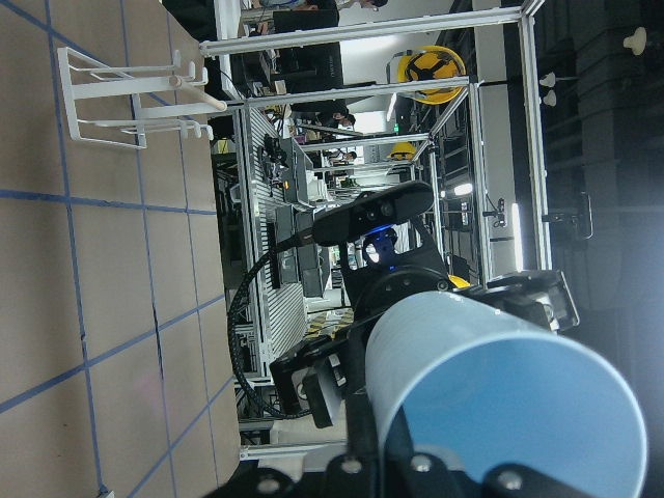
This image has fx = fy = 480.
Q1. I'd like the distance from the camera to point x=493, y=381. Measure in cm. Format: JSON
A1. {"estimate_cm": 19.5}

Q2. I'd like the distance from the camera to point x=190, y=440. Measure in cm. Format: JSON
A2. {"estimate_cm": 106.1}

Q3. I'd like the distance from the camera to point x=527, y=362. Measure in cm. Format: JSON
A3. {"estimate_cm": 17.6}

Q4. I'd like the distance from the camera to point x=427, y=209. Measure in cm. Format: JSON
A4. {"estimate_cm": 32.3}

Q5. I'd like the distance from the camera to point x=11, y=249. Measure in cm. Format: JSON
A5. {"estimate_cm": 56.7}

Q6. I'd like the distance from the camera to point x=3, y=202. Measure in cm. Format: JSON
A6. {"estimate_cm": 55.9}

